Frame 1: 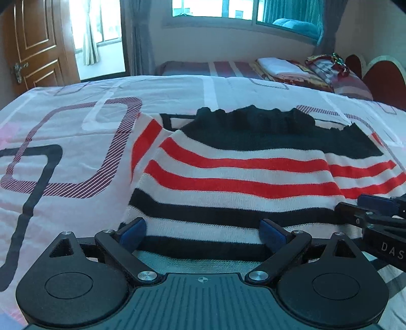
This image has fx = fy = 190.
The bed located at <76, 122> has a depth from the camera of 29.3 centimeters.
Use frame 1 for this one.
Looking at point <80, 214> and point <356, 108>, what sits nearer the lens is point <80, 214>.
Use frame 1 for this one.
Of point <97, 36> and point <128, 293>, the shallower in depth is point <128, 293>.
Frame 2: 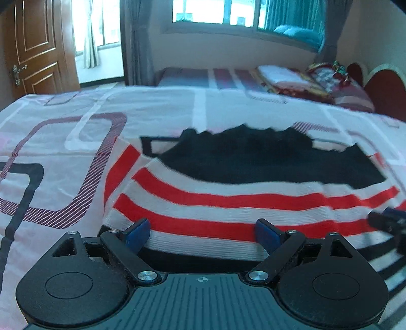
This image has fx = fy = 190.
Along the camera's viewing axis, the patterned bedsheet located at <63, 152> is 24.9 centimeters out.
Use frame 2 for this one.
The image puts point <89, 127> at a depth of 29.8 centimeters.
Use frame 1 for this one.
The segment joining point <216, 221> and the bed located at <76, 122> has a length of 32.2 centimeters.
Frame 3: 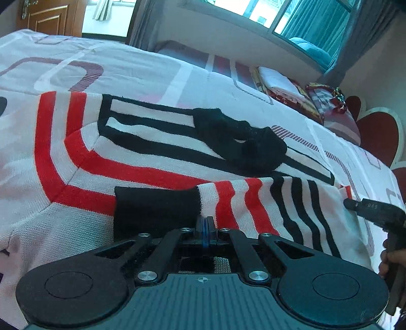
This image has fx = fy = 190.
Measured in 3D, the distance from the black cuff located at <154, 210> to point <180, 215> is 2.0 centimeters.
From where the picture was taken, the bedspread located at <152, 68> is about 31.9 centimeters away.
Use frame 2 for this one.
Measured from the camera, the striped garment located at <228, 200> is 18.5 centimeters away.
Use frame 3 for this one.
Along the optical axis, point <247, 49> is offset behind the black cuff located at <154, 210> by 134.9 centimeters.
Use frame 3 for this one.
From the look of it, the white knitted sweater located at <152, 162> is 17.6 centimeters from the camera.
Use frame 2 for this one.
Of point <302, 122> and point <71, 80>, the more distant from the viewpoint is point <71, 80>.
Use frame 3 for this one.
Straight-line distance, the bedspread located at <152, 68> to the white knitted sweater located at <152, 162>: 24.9 centimeters.
